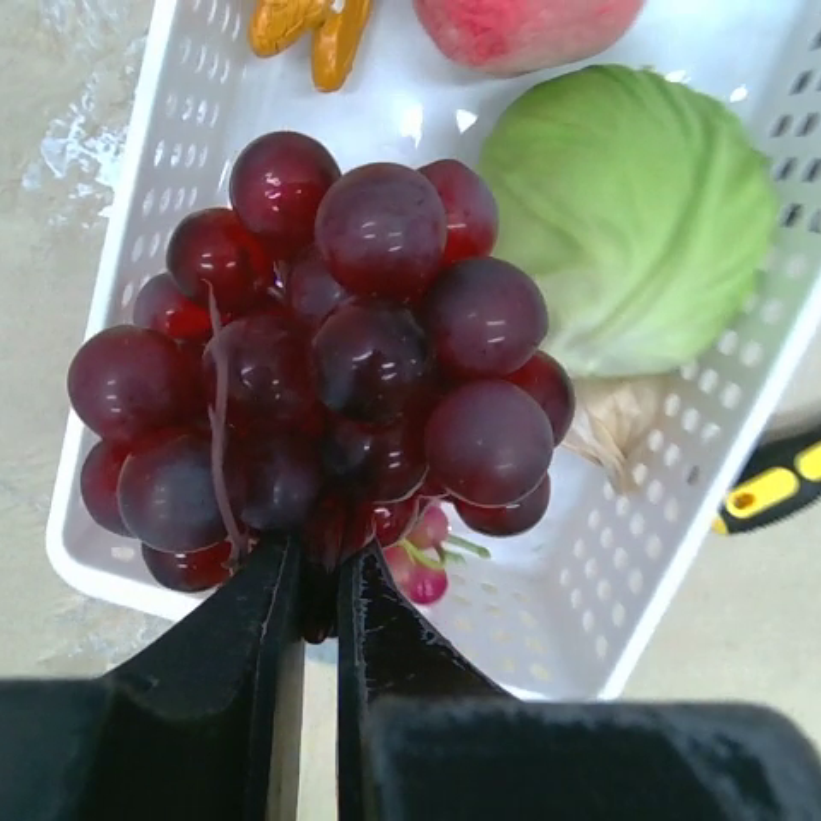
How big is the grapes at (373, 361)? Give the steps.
True size: about 1.9 cm
Opposite edges: (373, 301), (373, 423)
Size in the image = 423 - 301 = 122 px
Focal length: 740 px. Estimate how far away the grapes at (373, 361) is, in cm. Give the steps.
Distance from the camera = focal length * true size / size in the image = 740 * 1.9 / 122 = 11.5 cm
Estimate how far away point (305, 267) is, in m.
0.13
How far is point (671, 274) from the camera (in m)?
0.21
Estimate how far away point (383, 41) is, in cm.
26.9
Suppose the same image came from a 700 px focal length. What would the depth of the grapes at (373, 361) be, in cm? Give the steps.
Distance from the camera = focal length * true size / size in the image = 700 * 1.9 / 122 = 10.9 cm
